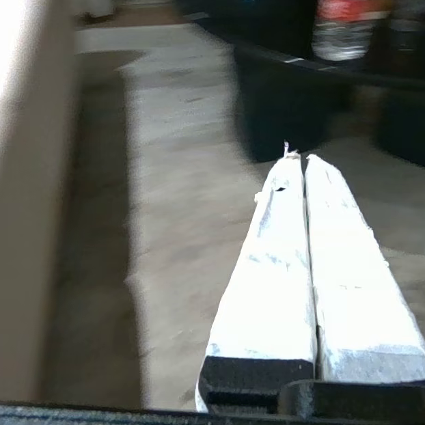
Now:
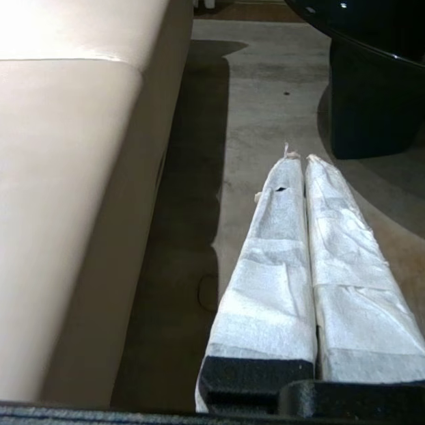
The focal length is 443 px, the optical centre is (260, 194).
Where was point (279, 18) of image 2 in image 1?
[178, 19]
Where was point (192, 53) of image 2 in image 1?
[88, 68]
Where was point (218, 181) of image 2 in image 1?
[125, 207]
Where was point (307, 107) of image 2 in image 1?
[217, 112]
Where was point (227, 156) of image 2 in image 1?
[137, 176]
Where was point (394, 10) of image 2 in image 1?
[285, 8]
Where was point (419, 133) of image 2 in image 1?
[331, 125]
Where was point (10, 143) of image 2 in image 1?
out of view
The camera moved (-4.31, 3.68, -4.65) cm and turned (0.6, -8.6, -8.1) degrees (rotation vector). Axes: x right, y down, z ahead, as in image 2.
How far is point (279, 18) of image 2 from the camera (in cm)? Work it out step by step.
Same point in image 1: (178, 19)
Lens distortion: small
Without the rotation = (178, 19) rotated by (-0.6, 8.6, 8.1) degrees = (270, 21)
Shift in x = 270 - 279 = -9 px, too small to triangulate
Estimated depth ~ 188.6 cm
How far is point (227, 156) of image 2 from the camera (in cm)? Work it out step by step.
Same point in image 1: (137, 176)
Lens distortion: small
Without the rotation = (137, 176) rotated by (-0.6, 8.6, 8.1) degrees = (209, 169)
Shift in x = 209 - 227 = -18 px
Pixels from centre = 209 - 260 = -51 px
Depth = (focal length * move right - pixels from centre * move ahead) / shift = (443 * (-4.31) - (-51) * (-4.65)) / (-18) = (-1909.33 - 237.15) / (-18) = -2146.48 / (-18) = 119.2 cm
